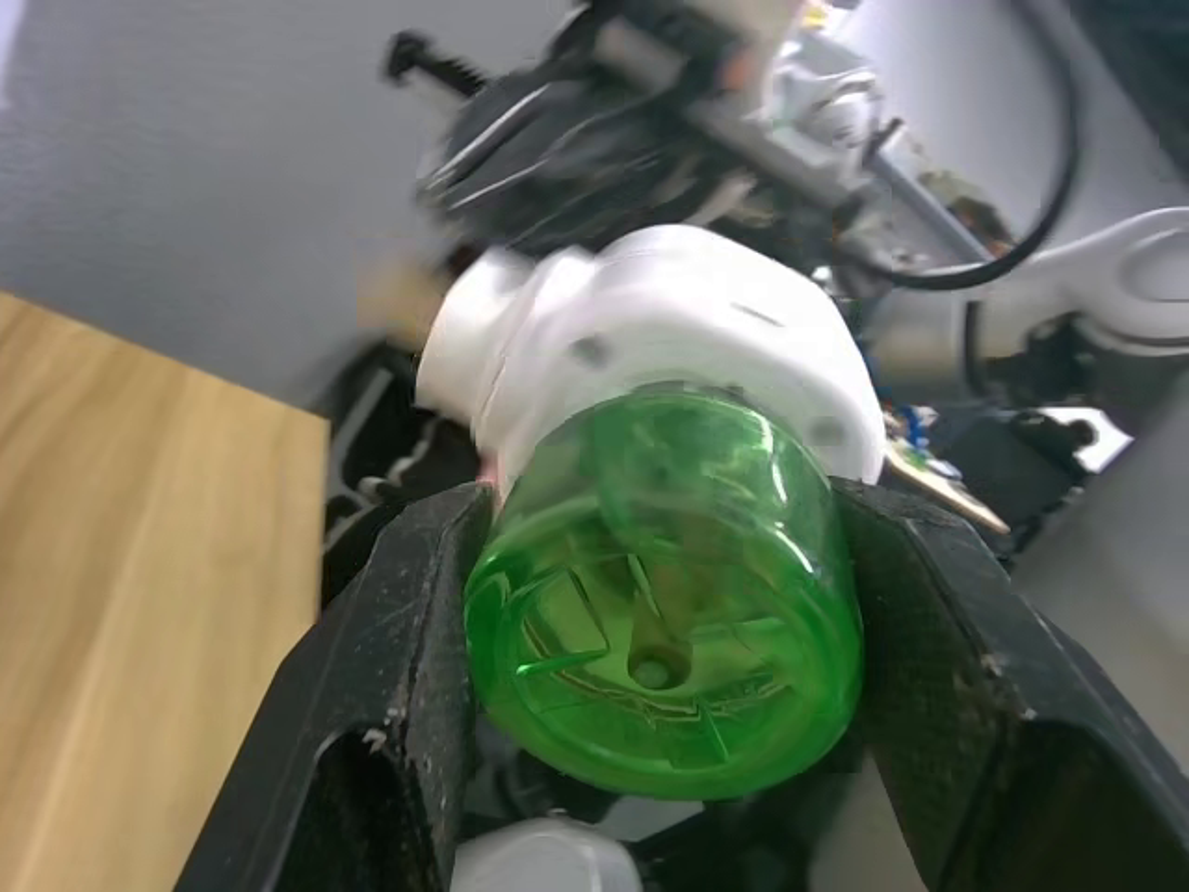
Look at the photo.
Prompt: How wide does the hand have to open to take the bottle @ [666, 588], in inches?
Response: 1.6 inches.

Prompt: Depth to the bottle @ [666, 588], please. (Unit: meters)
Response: 0.077 meters.

